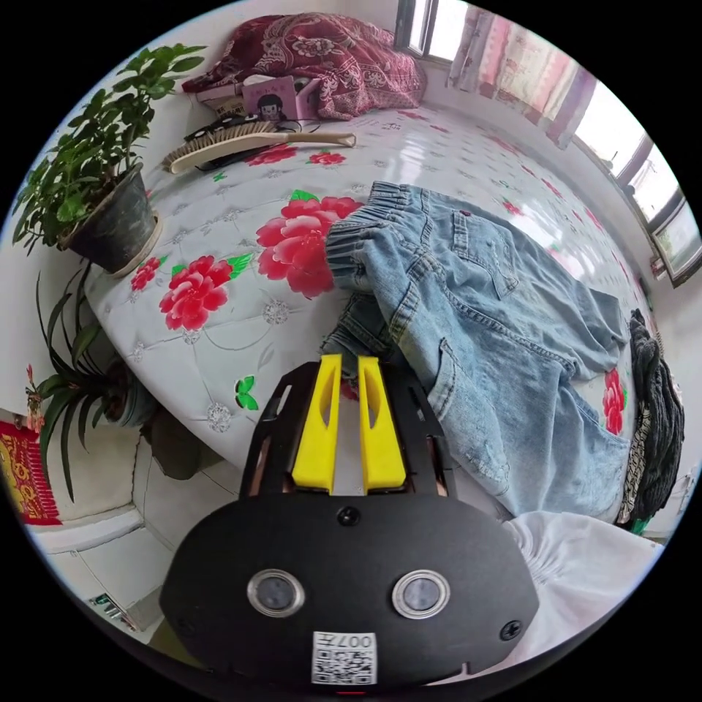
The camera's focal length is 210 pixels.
the spot at (466, 387) observed depth (cm): 15
the spot at (532, 284) observed depth (cm): 27
the spot at (233, 241) observed depth (cm): 25
the spot at (521, 396) observed depth (cm): 19
the spot at (177, 312) observed depth (cm): 22
the spot at (522, 415) observed depth (cm): 19
estimated depth of the spot at (474, 237) (cm): 24
